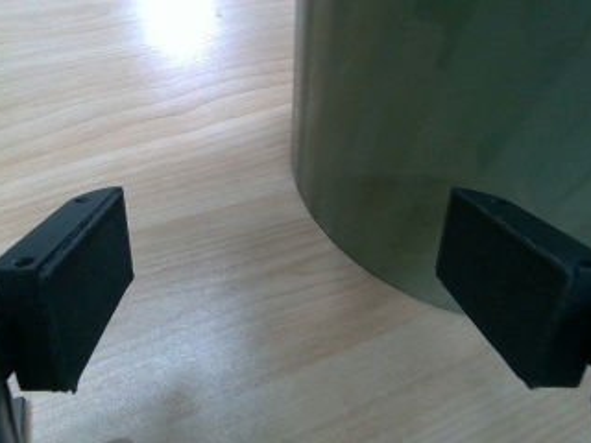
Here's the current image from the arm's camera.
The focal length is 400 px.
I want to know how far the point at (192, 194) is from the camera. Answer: 182 mm
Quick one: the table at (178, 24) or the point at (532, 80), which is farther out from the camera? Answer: The table at (178, 24)
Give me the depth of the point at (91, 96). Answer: 215 mm
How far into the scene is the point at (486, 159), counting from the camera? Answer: 97 mm
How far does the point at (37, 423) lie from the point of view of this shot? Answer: 119 mm
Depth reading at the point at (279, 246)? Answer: 170 mm
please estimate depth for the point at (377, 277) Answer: 166 mm
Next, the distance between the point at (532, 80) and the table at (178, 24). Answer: 245 mm
